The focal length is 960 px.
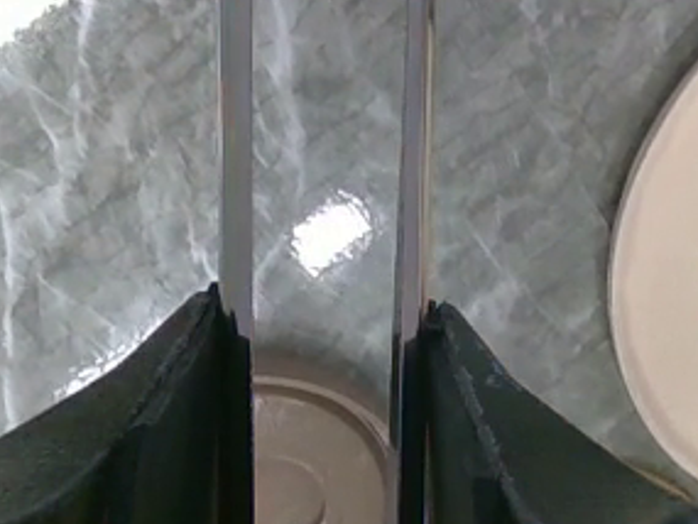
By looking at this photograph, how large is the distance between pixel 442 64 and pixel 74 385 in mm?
152

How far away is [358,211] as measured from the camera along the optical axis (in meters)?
0.298

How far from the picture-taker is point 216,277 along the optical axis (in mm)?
299

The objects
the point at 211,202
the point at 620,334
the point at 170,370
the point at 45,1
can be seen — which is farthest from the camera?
the point at 620,334

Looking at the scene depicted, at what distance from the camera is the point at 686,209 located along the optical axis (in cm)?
30.5

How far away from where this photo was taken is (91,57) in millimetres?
270

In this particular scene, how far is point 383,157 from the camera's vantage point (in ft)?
0.960

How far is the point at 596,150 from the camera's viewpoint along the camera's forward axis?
30.2 centimetres

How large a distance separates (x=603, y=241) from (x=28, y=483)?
0.260 m

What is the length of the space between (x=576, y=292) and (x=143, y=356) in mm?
227

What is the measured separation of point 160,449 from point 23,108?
0.665ft

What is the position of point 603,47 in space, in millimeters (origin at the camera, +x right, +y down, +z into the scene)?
(78, -66, 289)

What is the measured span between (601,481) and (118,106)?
8.79 inches

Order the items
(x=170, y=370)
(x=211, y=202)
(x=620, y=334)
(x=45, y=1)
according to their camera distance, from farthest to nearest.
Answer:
1. (x=620, y=334)
2. (x=211, y=202)
3. (x=45, y=1)
4. (x=170, y=370)

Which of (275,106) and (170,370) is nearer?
(170,370)

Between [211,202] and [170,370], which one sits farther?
[211,202]

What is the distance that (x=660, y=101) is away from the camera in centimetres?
29.9

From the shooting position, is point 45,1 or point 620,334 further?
point 620,334

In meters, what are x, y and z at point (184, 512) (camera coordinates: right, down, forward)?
(-0.018, 0.028, 0.109)

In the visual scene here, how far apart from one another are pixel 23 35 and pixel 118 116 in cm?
3.4

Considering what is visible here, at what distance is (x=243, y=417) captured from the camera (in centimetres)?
14.3

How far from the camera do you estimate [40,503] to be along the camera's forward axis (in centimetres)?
7.2

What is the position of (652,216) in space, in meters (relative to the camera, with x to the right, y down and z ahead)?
(0.097, -0.015, 0.304)
